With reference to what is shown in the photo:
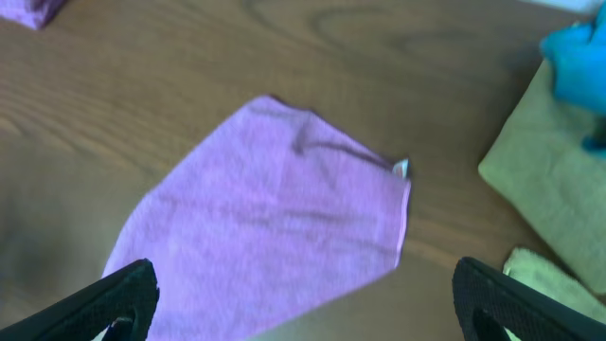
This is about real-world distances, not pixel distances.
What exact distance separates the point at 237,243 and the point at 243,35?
0.834 feet

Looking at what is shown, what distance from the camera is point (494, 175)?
1.067 feet

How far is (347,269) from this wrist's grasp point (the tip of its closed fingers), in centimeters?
23.8

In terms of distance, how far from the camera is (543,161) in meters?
0.323

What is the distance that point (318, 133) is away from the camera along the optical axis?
34.9 cm

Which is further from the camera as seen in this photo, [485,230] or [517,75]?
[517,75]

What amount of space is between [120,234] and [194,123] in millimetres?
147

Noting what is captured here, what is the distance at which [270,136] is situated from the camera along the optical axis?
33.8 cm

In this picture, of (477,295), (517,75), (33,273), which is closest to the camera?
(477,295)

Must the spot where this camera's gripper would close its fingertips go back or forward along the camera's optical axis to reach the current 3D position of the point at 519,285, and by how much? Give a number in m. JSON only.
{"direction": "back", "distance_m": 0.023}

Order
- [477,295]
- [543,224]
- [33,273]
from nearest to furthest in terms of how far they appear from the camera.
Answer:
1. [477,295]
2. [543,224]
3. [33,273]

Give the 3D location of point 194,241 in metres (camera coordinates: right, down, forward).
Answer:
(-0.115, 0.079, 0.335)

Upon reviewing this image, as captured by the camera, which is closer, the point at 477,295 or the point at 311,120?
the point at 477,295

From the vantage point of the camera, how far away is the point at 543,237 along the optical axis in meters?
0.315

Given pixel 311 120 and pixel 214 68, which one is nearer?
pixel 311 120

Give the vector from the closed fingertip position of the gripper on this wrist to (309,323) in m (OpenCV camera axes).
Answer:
(0.010, 0.126, 0.224)

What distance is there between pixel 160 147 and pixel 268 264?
18.5cm

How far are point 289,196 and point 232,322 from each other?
0.467 ft

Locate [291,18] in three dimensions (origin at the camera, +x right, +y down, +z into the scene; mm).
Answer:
(-11, -191, 388)

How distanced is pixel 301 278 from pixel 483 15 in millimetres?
386

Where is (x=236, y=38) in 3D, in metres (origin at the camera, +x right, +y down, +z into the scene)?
(-0.080, -0.164, 0.385)

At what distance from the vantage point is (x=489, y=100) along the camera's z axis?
360 mm

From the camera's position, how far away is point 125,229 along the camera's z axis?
331 millimetres

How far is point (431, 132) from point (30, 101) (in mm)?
486

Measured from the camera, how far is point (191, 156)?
1.132ft

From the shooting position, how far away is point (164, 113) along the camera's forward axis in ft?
1.207

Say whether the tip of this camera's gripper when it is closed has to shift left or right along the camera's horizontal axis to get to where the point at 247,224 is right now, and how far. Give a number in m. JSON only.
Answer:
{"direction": "left", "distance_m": 0.057}
